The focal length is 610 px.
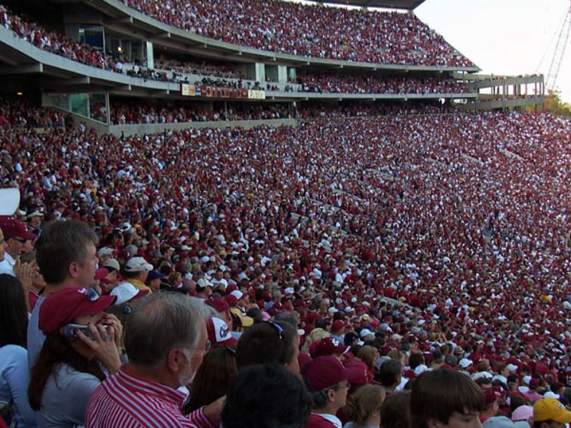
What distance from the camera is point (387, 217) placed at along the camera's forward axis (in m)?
27.0

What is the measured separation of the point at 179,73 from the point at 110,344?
109 feet

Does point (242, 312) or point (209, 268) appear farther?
point (209, 268)

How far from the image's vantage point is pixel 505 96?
59.9 meters

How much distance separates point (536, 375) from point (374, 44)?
4887cm

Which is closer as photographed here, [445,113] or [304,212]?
[304,212]

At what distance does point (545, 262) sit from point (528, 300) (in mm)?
6486

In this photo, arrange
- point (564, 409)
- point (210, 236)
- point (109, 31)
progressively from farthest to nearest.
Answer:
point (109, 31) → point (210, 236) → point (564, 409)

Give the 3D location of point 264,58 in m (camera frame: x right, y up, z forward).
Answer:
(-1.57, 11.31, 44.70)

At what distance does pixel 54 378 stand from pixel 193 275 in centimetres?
630

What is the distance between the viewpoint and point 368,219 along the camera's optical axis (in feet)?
84.7

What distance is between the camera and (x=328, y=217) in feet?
80.6

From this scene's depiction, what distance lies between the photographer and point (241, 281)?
1043cm

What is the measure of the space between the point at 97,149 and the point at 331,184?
1335 centimetres

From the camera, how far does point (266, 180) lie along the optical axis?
26.4 meters

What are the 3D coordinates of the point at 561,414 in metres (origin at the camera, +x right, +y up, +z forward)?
(2.09, -1.52, 4.77)

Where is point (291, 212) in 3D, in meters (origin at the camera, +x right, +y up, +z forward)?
(0.22, 0.05, 23.34)

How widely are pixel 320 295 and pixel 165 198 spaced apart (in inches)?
262

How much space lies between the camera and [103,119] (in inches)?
1116

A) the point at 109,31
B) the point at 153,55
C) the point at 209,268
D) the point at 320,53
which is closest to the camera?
the point at 209,268

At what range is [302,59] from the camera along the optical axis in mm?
46612

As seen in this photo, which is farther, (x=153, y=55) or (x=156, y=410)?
(x=153, y=55)

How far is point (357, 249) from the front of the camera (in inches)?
830
